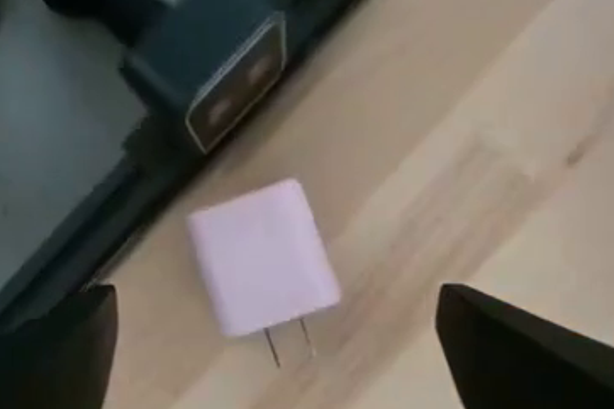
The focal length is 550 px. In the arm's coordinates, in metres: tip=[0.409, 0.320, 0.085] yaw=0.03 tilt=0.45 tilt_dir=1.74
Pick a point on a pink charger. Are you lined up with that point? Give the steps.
Pink charger: at (262, 257)
Spot straight below the gripper: (281, 289)
Error right in the image ~ -0.006 m
Error up in the image ~ 0.010 m
Image right, in the arm's axes = (cos(yaw), sin(yaw)) = (cos(0.03), sin(0.03)) = (1.000, 0.030)
Image up, in the arm's axes = (-sin(yaw), cos(yaw)) = (-0.030, 1.000)
Move = error right * image right + error up * image up = -0.006 * (1.000, 0.030) + 0.010 * (-0.030, 1.000) = (-0.006, 0.010) m
Goal = tip + move = (0.409, 0.320) + (-0.006, 0.010) = (0.403, 0.330) m
Length of the move = sqrt((-0.006)**2 + 0.010**2) = 0.012 m
Lined up (within 0.02 m)? 0.012 < 0.02, so yes
